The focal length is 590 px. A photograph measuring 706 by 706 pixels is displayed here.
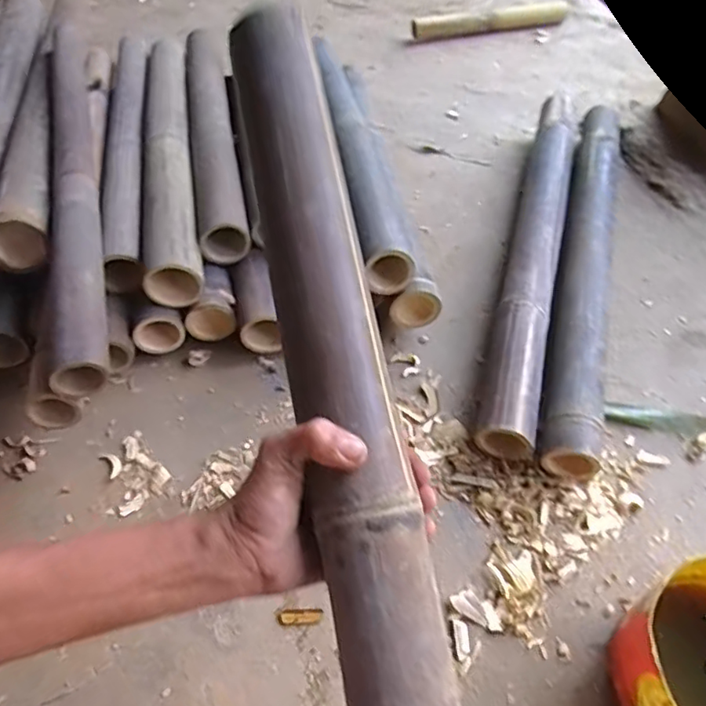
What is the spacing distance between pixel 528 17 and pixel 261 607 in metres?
1.208

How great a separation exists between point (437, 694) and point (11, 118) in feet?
2.940

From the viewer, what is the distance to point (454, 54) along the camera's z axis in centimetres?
113.0

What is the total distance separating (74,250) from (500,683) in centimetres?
58.1

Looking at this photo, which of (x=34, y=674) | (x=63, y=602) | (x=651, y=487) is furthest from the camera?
(x=651, y=487)

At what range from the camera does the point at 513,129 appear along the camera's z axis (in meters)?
0.976

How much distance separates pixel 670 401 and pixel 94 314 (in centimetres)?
60.5

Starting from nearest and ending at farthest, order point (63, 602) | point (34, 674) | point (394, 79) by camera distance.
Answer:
point (63, 602), point (34, 674), point (394, 79)

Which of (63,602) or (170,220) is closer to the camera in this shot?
(63,602)

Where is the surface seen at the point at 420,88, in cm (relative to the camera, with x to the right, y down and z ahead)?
(12.3, -48.4, 107.0)

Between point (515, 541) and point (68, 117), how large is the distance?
73.4cm

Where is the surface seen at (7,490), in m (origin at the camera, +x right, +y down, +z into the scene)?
(-0.365, 0.145, 0.617)

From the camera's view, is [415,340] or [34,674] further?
[415,340]

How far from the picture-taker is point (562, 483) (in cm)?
58.3

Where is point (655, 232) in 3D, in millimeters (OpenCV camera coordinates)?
(409, -163, 792)

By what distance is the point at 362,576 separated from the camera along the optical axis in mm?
302

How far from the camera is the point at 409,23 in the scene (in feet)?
3.909

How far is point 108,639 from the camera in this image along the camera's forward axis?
523 mm

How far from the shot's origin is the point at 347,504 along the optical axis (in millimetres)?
308

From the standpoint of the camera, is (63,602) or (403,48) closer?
(63,602)

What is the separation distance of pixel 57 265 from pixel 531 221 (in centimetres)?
55.7

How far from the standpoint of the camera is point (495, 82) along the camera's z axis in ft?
3.567

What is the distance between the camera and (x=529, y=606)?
1.707 ft
